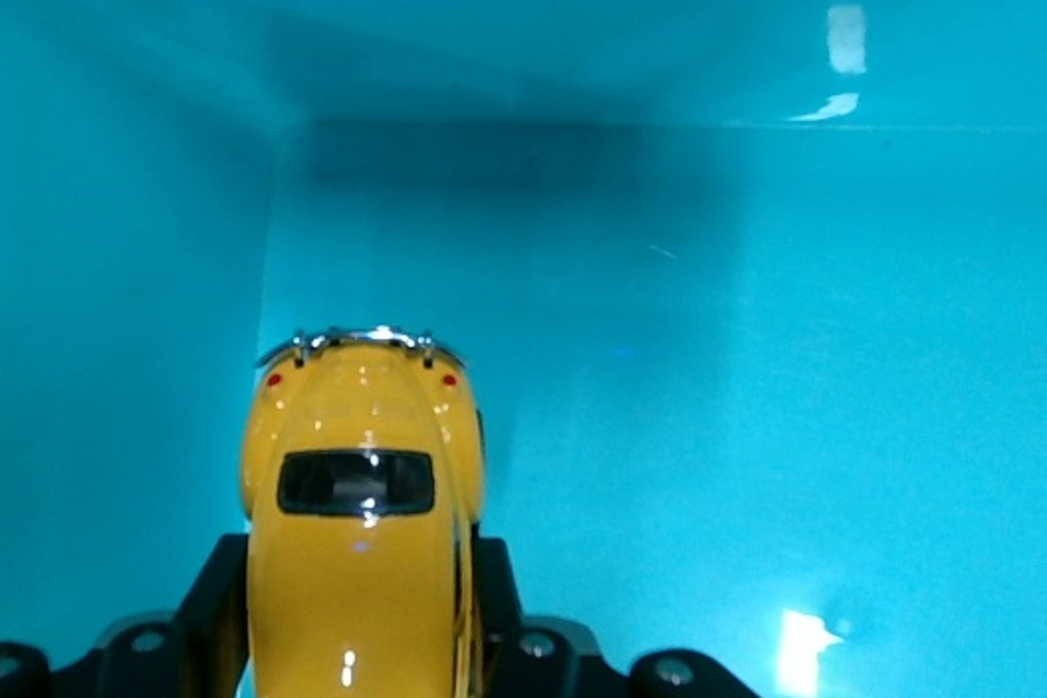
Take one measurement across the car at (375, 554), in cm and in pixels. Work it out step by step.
True span ~ 4.0 cm
Edge pixels: (249, 556), (473, 554)
Span in pixels = sqrt((473 - 249)**2 + (556 - 554)**2) = 224 px
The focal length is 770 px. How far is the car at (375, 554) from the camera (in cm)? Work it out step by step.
Depth = focal length * true span / span in pixels = 770 * 4.0 / 224 = 13.8 cm
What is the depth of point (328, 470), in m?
0.137
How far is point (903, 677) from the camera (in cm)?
17.3
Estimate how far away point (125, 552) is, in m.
0.170
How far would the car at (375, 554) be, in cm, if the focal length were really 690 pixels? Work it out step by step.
Depth = focal length * true span / span in pixels = 690 * 4.0 / 224 = 12.3 cm
